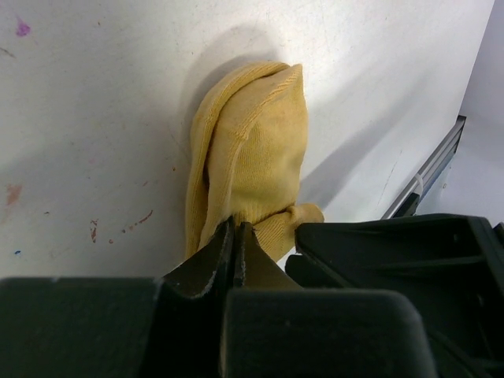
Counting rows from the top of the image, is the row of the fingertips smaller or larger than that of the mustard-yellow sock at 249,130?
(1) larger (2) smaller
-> (1) larger
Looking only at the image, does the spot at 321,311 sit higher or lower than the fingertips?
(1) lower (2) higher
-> (1) lower
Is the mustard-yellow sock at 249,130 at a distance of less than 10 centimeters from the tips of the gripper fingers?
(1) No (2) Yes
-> (2) Yes
